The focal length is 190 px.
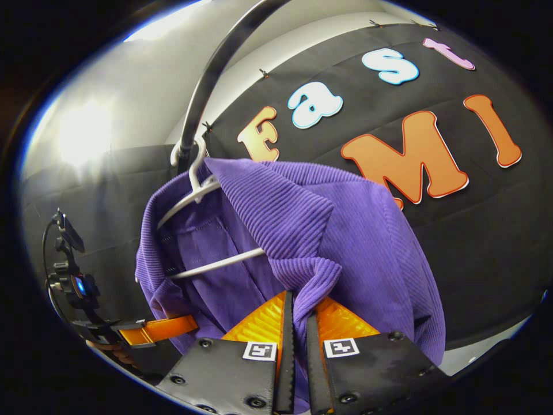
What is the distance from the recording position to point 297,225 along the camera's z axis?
129 mm

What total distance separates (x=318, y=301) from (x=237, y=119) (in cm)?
111.3

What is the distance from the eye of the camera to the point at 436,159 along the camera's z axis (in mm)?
393

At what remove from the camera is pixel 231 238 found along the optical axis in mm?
176

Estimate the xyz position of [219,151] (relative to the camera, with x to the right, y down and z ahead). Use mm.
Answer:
(-369, -400, 1083)

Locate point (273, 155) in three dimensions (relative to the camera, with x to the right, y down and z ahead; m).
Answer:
(-0.015, -0.267, 0.808)

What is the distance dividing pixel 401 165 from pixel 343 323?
1.922ft

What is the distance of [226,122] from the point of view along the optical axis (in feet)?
3.38

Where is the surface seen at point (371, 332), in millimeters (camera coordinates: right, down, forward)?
(49, 77, 67)

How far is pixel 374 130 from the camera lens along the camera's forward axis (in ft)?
1.69

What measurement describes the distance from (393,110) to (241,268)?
0.68 m

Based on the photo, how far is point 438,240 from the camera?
0.42m

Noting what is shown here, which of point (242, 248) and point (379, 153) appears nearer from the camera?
point (242, 248)

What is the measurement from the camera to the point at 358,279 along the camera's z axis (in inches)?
4.69

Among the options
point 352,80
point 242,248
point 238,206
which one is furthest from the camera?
point 352,80

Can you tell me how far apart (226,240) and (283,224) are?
2.95 inches

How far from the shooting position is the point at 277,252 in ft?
0.41

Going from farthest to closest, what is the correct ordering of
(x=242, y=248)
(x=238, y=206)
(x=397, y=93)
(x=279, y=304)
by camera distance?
(x=397, y=93), (x=242, y=248), (x=238, y=206), (x=279, y=304)

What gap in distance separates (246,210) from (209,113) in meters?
1.46

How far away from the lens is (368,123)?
523 mm

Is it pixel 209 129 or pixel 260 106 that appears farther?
pixel 209 129

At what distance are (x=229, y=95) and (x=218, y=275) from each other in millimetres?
1345
